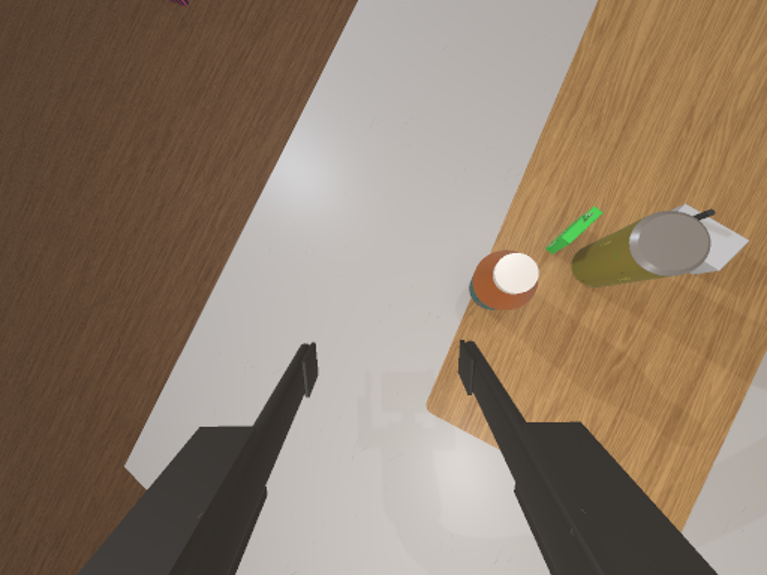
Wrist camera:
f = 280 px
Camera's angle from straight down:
15°
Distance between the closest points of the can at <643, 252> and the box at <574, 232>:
0.018 m
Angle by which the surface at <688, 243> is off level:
0°
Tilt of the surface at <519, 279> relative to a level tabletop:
0°
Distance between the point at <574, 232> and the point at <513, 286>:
0.155 m
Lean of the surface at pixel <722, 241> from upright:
90°
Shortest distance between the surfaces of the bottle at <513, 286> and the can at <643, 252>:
0.070 m
